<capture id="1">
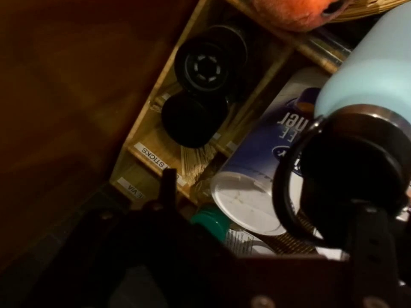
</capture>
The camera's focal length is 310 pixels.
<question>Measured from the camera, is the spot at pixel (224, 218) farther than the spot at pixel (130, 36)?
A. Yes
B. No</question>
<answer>A. Yes</answer>
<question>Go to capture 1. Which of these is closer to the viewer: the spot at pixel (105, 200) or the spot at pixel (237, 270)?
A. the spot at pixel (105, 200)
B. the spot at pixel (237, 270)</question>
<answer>B. the spot at pixel (237, 270)</answer>
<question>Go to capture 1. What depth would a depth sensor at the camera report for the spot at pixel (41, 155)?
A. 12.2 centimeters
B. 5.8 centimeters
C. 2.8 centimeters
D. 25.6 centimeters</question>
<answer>D. 25.6 centimeters</answer>
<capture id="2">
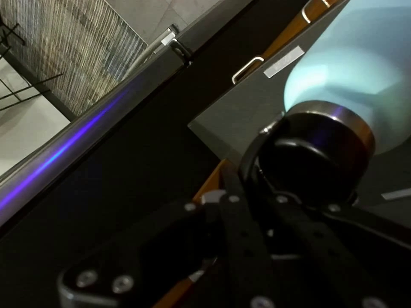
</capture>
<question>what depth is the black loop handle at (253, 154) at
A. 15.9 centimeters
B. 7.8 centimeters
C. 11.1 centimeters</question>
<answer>A. 15.9 centimeters</answer>
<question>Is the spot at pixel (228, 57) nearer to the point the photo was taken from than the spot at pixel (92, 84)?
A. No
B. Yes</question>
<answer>B. Yes</answer>
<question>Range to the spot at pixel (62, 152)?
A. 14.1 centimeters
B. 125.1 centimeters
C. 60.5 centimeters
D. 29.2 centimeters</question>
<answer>C. 60.5 centimeters</answer>
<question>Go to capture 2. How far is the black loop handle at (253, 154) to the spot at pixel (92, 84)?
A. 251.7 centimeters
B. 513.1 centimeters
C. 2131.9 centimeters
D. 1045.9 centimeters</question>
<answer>A. 251.7 centimeters</answer>
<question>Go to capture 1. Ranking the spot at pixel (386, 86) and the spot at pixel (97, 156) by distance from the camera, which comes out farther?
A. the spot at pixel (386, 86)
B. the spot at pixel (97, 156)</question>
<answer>B. the spot at pixel (97, 156)</answer>
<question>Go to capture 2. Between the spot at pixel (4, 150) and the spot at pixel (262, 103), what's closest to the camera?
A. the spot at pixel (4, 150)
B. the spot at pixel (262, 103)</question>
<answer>B. the spot at pixel (262, 103)</answer>
